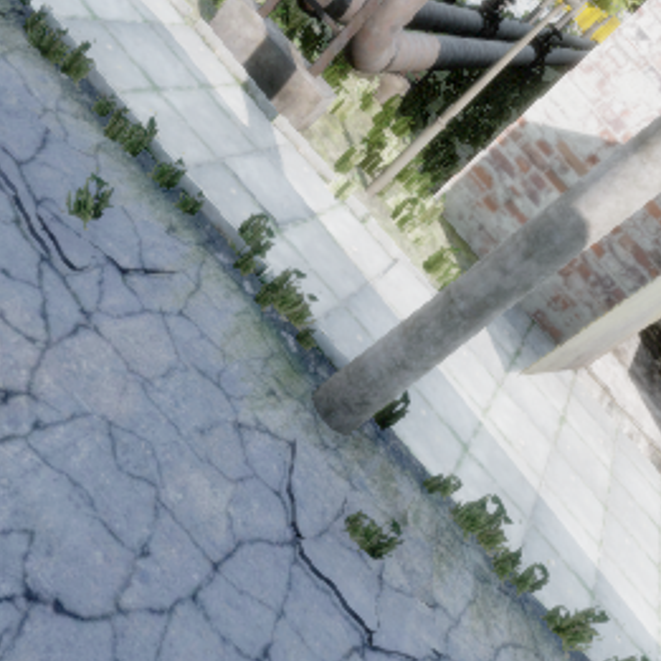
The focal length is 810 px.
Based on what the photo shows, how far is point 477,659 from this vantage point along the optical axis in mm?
6393

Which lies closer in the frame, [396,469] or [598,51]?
[396,469]

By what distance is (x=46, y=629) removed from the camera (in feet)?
12.7

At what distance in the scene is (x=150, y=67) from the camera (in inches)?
351

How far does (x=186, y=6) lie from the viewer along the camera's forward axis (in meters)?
10.5

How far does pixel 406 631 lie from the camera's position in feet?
19.4

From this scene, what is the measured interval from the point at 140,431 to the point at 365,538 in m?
2.00

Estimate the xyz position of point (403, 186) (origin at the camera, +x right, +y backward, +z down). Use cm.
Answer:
(104, -1265, -214)

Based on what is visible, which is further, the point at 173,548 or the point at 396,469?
the point at 396,469

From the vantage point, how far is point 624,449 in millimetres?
12292

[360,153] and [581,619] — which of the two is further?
[360,153]

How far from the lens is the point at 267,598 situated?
5134 mm

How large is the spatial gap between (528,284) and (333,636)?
9.39 ft

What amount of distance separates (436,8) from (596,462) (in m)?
9.94

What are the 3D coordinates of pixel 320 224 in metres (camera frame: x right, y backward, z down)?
(-0.16, -9.53, -1.20)

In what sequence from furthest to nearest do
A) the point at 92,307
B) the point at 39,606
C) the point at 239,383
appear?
the point at 239,383, the point at 92,307, the point at 39,606

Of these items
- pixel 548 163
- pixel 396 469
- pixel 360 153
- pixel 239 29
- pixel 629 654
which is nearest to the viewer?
pixel 396 469

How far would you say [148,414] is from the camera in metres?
5.42

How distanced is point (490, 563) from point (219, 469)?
314cm

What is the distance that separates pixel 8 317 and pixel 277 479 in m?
2.27

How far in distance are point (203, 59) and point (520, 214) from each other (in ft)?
17.5

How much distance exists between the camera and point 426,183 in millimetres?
13308

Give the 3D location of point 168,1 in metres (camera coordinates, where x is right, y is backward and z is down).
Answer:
(-2.12, -10.50, -4.17)
